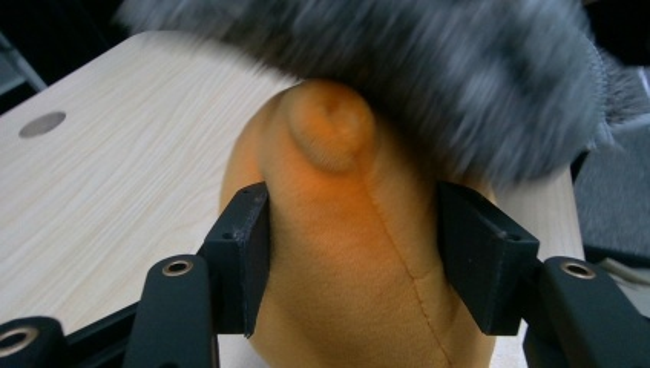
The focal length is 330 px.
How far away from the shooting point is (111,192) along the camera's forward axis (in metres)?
0.277

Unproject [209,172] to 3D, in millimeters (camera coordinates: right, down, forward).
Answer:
(-96, -10, 276)

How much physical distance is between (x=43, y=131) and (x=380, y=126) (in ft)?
1.435

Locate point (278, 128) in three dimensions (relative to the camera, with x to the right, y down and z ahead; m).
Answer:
(-0.012, -0.015, 0.089)

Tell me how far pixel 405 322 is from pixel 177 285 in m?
0.055

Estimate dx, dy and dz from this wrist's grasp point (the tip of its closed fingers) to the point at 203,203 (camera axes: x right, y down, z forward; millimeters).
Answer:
(-102, 7, 138)

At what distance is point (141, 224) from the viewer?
0.246 metres

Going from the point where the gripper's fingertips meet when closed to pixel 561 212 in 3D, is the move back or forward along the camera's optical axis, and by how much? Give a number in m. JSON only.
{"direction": "forward", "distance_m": 0.088}

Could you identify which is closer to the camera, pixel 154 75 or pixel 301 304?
pixel 301 304

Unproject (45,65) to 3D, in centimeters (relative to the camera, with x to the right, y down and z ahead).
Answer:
(-137.3, -58.4, 161.9)

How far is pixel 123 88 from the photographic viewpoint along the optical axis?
1.358ft

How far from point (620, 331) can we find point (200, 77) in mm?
427

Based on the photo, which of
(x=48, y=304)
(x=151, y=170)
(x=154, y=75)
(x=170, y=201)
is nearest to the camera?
(x=48, y=304)

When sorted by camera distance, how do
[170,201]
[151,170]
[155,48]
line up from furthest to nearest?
[155,48], [151,170], [170,201]

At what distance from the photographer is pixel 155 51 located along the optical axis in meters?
0.481

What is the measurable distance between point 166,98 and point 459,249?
1.242ft

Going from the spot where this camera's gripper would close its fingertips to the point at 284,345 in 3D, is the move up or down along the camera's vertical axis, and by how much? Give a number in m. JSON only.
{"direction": "down", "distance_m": 0.038}

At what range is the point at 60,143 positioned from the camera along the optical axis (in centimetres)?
34.4

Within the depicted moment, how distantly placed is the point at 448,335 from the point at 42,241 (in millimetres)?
295

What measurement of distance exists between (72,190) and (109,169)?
33 millimetres

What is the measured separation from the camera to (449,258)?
3.50 inches

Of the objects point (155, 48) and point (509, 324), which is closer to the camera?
point (509, 324)

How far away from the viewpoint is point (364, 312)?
82mm

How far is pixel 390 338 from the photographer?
3.26 inches

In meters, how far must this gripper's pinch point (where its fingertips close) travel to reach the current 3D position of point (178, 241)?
0.164

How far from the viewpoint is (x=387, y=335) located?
0.271ft

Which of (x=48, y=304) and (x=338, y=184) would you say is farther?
(x=48, y=304)
